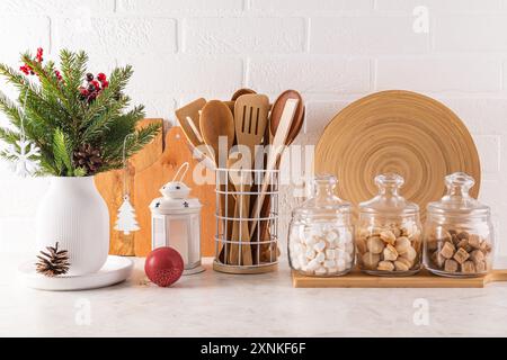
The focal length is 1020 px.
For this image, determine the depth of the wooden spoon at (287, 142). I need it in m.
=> 1.822m.
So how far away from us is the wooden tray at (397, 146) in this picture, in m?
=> Estimated at 1.936m.
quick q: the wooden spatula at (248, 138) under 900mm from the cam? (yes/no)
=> no
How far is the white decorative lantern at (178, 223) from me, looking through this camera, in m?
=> The camera is 1.820m from the white decorative lantern at (178, 223).
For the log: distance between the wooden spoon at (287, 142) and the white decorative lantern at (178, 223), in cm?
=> Around 24.4cm.
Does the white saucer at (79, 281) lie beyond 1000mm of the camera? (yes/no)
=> yes
